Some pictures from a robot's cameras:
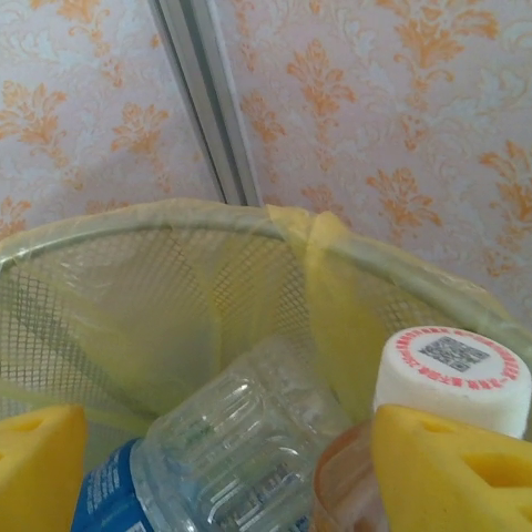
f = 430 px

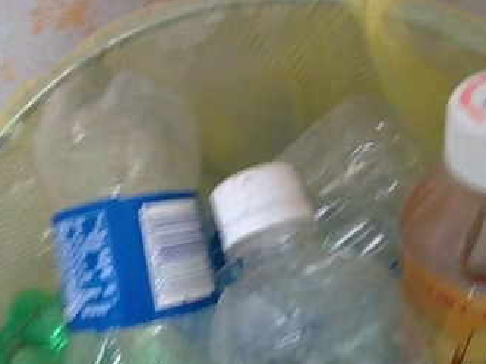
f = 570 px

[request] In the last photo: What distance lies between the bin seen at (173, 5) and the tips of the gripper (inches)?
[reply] Roughly 5.9 inches.
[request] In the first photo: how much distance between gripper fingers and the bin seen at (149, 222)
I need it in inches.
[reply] About 3.1 inches straight-line.
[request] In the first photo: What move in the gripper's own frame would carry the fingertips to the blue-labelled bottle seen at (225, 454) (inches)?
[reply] To get to the blue-labelled bottle seen at (225, 454): 0.1 inches left, 2.1 inches down and 1.4 inches forward.
